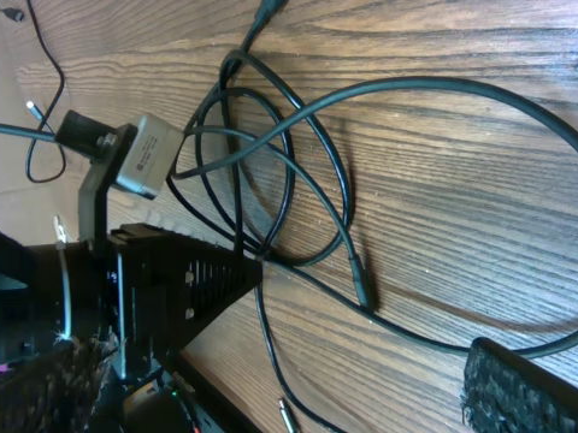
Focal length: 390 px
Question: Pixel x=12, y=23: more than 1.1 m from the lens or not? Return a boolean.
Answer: False

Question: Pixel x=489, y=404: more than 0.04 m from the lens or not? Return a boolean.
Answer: True

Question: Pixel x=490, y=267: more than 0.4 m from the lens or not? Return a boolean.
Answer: False

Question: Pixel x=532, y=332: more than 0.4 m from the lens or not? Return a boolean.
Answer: False

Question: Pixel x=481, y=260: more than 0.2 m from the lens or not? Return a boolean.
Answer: False

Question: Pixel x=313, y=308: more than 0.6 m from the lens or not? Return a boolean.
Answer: False

